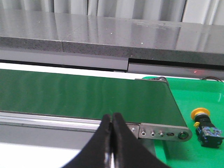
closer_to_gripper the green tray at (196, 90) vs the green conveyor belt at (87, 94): The green conveyor belt.
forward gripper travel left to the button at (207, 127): 18 centimeters.
